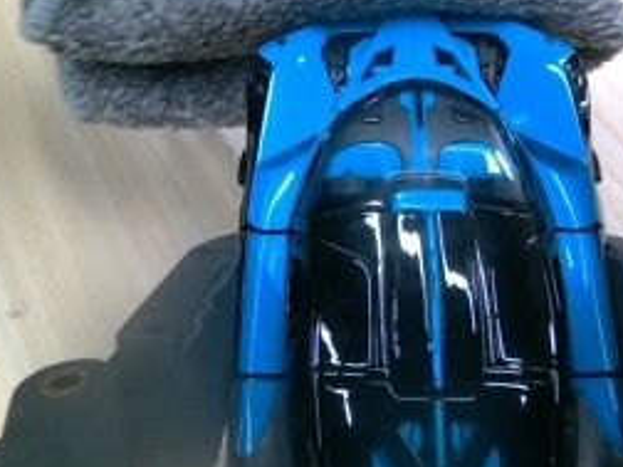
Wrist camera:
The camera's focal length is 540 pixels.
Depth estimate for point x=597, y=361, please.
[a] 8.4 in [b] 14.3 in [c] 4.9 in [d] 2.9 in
d
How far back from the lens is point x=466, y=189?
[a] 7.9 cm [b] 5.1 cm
a
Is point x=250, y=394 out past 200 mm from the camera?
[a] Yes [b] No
b
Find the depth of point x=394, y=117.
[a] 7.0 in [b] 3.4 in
b
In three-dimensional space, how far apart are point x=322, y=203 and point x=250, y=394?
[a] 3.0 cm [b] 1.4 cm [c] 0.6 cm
a
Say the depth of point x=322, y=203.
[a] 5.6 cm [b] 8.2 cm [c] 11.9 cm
b
